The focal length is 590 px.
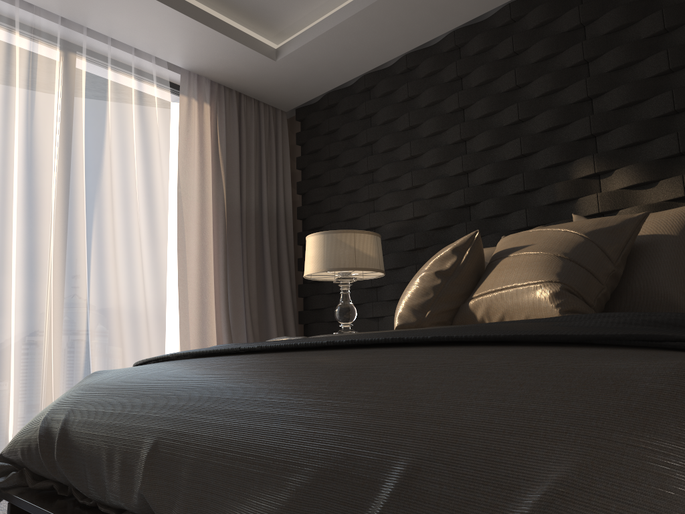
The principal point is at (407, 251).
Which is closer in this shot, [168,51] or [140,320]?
[140,320]

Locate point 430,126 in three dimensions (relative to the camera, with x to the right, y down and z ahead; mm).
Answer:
(145, -776, 3654)

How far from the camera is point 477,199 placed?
3377 mm

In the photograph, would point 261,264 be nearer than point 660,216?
No

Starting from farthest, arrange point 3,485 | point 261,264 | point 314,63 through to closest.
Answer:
1. point 261,264
2. point 314,63
3. point 3,485

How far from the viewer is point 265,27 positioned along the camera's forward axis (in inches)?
150

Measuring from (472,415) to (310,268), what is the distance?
259 centimetres

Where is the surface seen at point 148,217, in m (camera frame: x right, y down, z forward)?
(-1.61, -0.21, 3.65)

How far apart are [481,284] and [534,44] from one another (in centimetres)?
176

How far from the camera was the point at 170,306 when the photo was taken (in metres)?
3.67

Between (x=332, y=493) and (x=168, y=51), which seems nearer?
(x=332, y=493)

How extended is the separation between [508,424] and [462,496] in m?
0.09

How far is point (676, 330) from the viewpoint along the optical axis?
87 cm

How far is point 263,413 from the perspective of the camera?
946 mm

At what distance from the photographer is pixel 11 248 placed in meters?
2.92

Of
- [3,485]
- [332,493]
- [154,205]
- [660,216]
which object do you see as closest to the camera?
[332,493]

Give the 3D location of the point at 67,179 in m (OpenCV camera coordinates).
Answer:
(-1.88, -0.39, 3.25)

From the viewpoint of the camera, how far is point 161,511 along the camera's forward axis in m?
1.05

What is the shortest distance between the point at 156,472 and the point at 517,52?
2893 millimetres

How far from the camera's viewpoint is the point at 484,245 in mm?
3319

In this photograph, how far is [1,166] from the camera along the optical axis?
296 cm

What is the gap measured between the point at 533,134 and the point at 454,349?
2418mm

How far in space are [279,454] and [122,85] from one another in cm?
339
